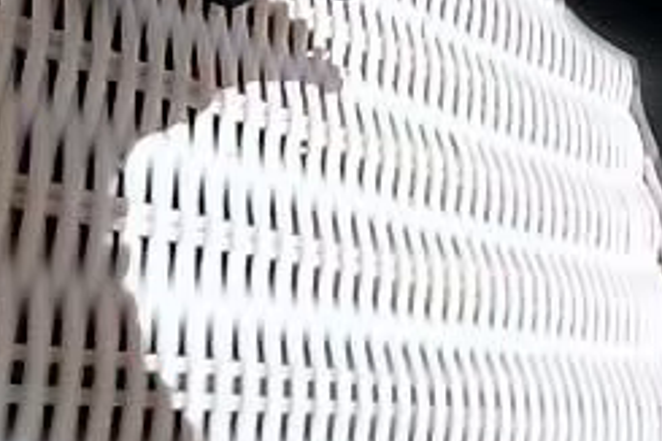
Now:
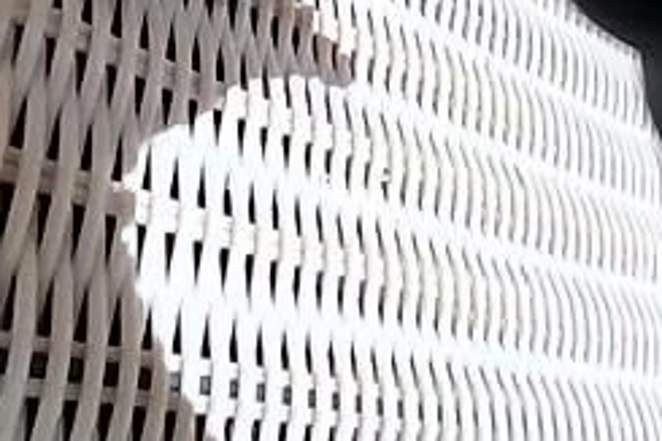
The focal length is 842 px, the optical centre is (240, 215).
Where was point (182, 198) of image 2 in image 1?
[156, 202]
